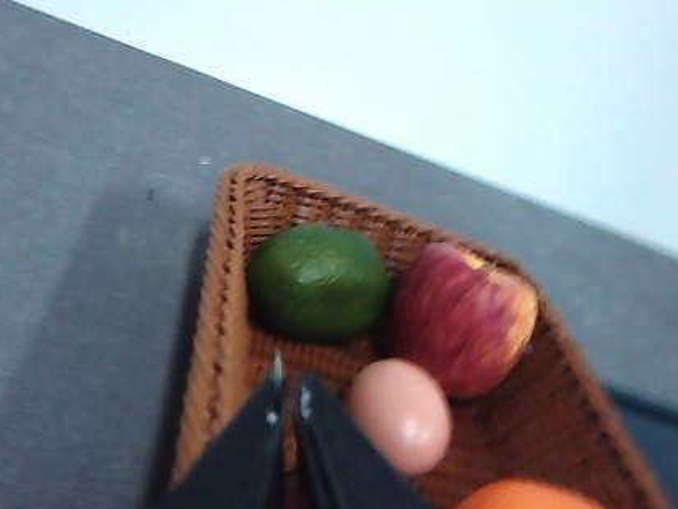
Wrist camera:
The scene depth at the lime at (x=321, y=282) is 0.353 m.
Looking at the apple at (x=460, y=317) and the egg at (x=399, y=417), what sits nearer the lens is the egg.
Point (x=480, y=10) has a depth from the camera of 0.704 m.
The camera is separated from point (x=413, y=130) by 0.767 m.
The z-distance from the camera to point (x=597, y=500) is 0.321 m.
The camera sees point (x=178, y=143) at a depth of 0.554 m.
